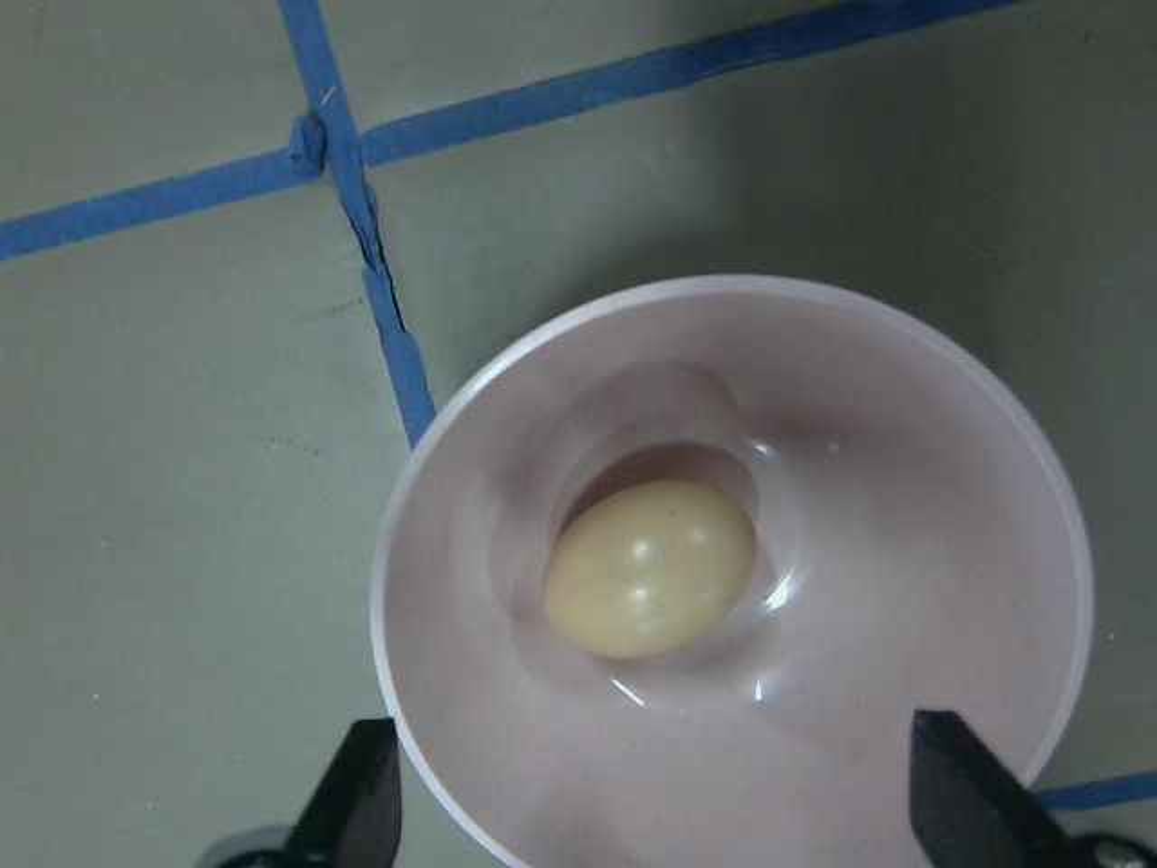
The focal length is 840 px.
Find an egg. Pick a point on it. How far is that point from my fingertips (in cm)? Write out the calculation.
Where the fingertips would meet: pixel (648, 738), depth ~ 16.0 cm
Egg: pixel (653, 565), depth ~ 20.6 cm
Ahead = object depth - fingertip depth = 20.6 - 16.0 = 4.6 cm
Right of the fingertips ~ 0.5 cm
Down from the fingertips ~ -2.6 cm
Distance = sqrt(ahead**2 + right**2 + down**2) = sqrt(4.6**2 + 0.5**2 + (-2.6)**2) = 5.3 cm
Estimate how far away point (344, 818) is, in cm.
11.6
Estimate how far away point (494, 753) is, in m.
0.202
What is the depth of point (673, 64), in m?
0.214
